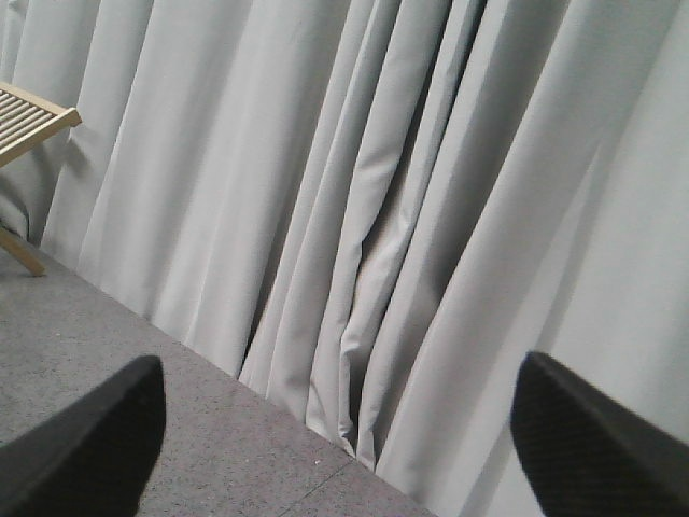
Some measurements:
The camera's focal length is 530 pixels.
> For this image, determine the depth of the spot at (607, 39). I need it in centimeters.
51.8 centimeters
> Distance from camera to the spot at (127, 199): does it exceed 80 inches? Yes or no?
no
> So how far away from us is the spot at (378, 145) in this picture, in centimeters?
60.3 centimeters
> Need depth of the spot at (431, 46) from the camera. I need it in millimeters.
587 millimeters
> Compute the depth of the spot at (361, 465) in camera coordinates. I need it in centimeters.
64.0 centimeters
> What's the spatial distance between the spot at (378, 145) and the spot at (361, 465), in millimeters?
382 millimeters
